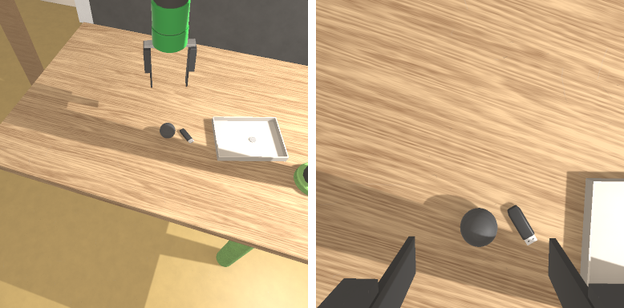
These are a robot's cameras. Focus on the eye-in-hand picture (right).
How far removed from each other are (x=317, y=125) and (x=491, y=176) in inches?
8.50

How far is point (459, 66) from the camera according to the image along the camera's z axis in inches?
11.04

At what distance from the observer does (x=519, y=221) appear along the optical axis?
0.952 feet

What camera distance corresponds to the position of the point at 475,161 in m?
0.291

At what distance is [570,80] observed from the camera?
11.07 inches

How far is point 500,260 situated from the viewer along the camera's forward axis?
304mm

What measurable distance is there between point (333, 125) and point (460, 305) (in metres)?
0.273

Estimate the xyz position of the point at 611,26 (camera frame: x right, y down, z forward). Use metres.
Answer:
(0.161, -0.145, 0.275)

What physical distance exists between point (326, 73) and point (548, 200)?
303 millimetres

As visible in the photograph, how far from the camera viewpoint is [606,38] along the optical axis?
276 mm

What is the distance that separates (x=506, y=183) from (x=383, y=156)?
15.2cm

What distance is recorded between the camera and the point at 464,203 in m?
0.297

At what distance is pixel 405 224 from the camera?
30.0cm

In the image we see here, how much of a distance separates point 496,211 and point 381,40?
0.792 feet

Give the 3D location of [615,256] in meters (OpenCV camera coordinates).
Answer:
(0.180, 0.127, 0.299)

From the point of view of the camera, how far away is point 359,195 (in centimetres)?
29.7

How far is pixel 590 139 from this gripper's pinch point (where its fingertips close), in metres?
0.213

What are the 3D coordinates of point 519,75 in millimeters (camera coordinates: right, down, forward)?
(58, -92, 281)

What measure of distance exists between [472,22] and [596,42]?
144 mm
